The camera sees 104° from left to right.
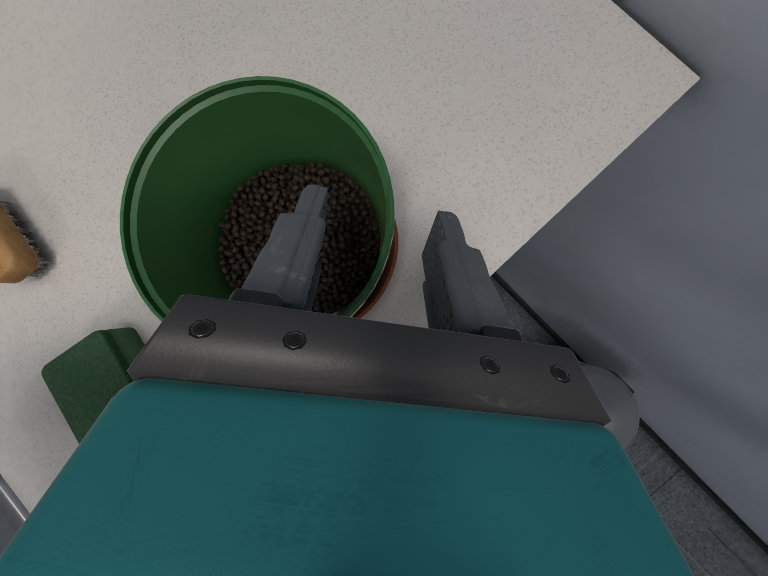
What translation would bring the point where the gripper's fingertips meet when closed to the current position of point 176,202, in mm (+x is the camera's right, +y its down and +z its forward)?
(-131, -23, 42)

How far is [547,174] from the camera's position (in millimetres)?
253

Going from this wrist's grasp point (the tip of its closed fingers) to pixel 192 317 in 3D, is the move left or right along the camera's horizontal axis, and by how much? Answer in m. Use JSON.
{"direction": "left", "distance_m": 0.036}

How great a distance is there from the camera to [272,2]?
0.278 meters

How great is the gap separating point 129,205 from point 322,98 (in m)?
0.123

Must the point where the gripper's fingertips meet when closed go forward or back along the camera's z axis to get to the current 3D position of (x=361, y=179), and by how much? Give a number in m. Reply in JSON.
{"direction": "forward", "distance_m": 0.063}

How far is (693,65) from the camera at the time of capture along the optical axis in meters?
0.249

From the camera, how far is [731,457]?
2.386ft

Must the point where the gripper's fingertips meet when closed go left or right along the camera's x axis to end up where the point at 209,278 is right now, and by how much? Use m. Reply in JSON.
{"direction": "left", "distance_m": 0.121}

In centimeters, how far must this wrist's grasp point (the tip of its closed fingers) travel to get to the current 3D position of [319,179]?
10.1

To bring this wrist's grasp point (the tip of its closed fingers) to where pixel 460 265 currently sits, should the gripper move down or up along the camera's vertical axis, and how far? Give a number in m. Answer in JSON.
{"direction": "down", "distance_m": 0.024}

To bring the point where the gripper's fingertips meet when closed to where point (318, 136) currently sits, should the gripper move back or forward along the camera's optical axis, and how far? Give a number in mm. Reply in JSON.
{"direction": "forward", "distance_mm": 46}

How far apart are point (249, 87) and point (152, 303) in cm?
13.0

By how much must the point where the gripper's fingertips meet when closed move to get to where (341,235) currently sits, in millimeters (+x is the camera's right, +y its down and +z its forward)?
(-29, -7, 73)

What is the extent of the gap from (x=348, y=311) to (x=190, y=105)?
0.145 m

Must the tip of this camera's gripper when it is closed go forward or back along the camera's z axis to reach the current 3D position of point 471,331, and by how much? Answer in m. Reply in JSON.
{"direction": "back", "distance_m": 0.060}

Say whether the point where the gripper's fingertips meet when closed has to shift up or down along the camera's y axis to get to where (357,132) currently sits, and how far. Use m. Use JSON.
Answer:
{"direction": "up", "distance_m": 0.052}

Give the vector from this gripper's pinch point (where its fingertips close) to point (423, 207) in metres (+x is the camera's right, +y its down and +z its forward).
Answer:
(0.037, -0.038, 0.110)

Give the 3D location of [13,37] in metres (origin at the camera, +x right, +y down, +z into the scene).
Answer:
(-0.368, -0.249, 0.297)

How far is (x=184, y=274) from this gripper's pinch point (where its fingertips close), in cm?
13.5
